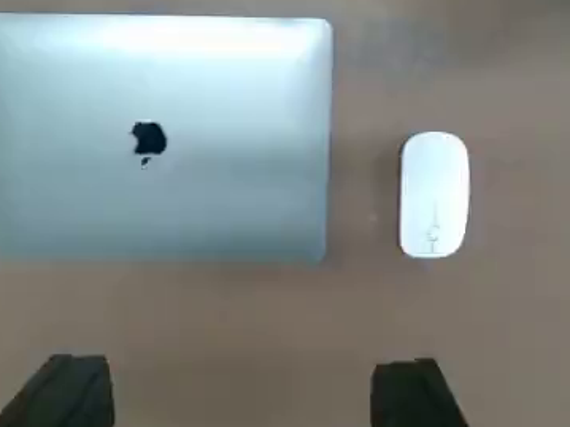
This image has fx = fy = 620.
What is the Euclidean distance between the white mouse located at column 434, row 196 and the point at column 453, row 124? Tell me briefly.
Answer: Just about 0.064 meters.
Depth of the white mouse located at column 434, row 196 from the viewer? Tell me briefly.
Answer: Around 0.532 meters.
Estimate the distance from the camera to the point at column 315, row 361. Tell me briefly.
Answer: 0.580 meters.
What is the depth value of the point at column 400, row 323? Tell me briefly.
Answer: It's about 0.573 meters away.
Give me the depth of the point at column 559, row 218. Tell me briefly.
Answer: Estimated at 0.552 meters.
Checking: how far is the point at column 453, row 124 from my camera right now? Tell me briefly.
Answer: It's about 0.529 meters away.
Please report the distance between the lens and the point at column 169, row 176. Tell me briefly.
Answer: 0.526 meters, roughly.
